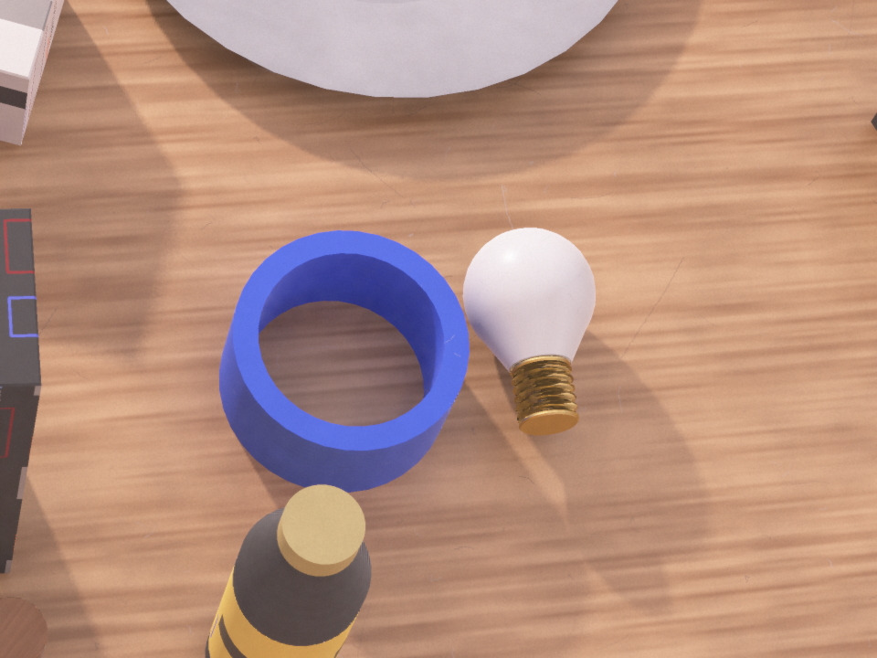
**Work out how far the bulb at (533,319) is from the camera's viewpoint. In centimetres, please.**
Estimated at 128 cm.

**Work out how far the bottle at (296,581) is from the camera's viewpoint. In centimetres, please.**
Estimated at 112 cm.

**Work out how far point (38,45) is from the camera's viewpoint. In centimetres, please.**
Estimated at 128 cm.

